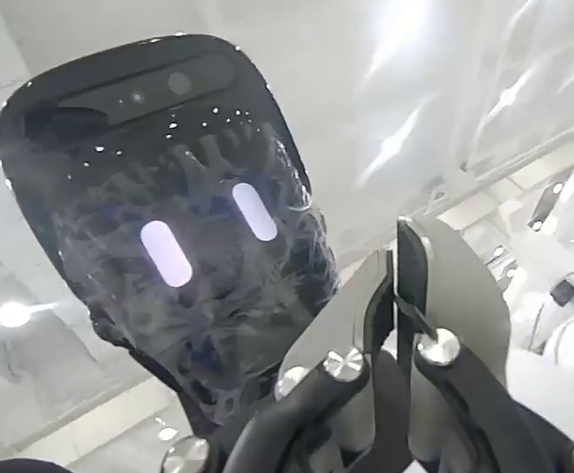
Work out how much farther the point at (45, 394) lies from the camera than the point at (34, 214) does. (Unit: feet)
13.3 ft.
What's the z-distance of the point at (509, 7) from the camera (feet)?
12.4 ft.
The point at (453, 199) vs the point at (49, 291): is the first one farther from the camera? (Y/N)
Y.
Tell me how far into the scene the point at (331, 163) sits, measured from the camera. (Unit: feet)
14.4 ft.
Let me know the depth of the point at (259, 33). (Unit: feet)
11.2 ft.
